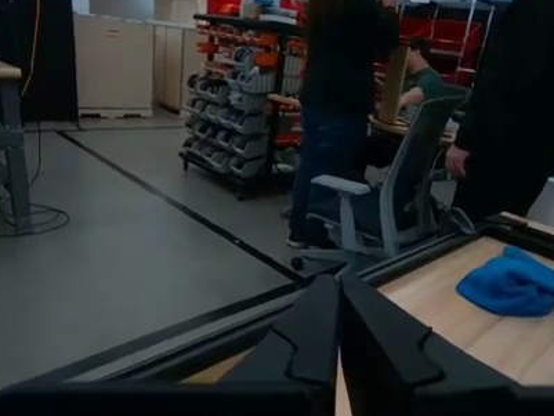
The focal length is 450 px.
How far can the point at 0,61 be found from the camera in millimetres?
2363

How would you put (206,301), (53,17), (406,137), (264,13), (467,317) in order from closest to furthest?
(467,317)
(406,137)
(206,301)
(264,13)
(53,17)

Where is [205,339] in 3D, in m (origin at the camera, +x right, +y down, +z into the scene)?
(-0.065, 0.119, 0.406)

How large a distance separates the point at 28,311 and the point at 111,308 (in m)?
0.319

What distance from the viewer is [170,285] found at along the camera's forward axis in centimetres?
221.2

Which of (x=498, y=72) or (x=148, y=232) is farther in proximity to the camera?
(x=148, y=232)

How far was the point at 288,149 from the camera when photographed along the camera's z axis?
369.3 cm

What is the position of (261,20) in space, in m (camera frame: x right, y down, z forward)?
(-0.102, -1.311, 3.171)

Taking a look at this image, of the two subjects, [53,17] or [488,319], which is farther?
[53,17]

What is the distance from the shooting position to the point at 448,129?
2.218m

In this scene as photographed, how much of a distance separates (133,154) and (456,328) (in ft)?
13.873

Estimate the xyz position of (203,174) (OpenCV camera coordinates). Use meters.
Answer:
(-0.640, -0.289, 4.009)

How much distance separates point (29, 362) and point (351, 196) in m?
1.424

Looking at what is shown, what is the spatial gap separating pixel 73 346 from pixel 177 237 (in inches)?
44.17

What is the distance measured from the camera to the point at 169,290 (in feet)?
7.116

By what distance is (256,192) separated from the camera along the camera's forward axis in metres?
3.701

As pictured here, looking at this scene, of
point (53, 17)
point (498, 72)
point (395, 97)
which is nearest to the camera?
point (498, 72)

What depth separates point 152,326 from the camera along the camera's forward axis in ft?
6.166

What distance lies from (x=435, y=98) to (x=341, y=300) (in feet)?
6.324

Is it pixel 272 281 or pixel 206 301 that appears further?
pixel 272 281

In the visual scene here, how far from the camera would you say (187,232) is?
2.827 meters

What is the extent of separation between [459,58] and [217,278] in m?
4.071

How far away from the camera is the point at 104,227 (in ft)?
9.099
